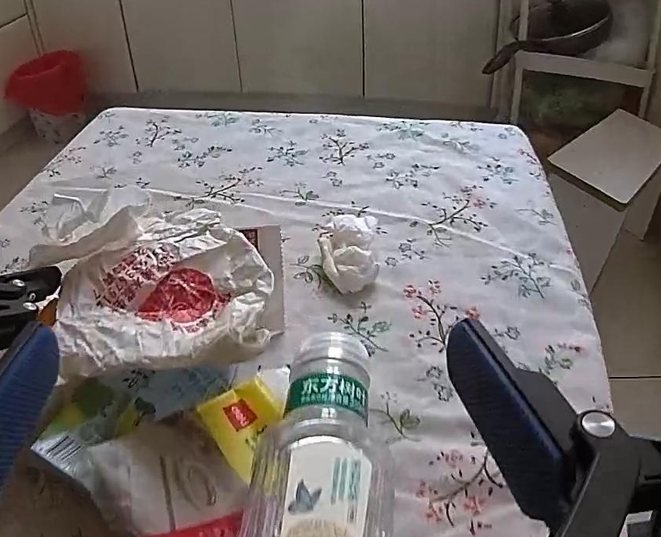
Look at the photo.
> Tell me the distance from the camera to the surface at [94, 330]. Measure in centimeters.
21.6
> The green cap seen at [328, 394] to the surface at [25, 369], how far (centimeters)?
14.2
> Please give distance of the surface at [618, 41] from the surface at [94, 330]. Measure in centimeters.
115.2
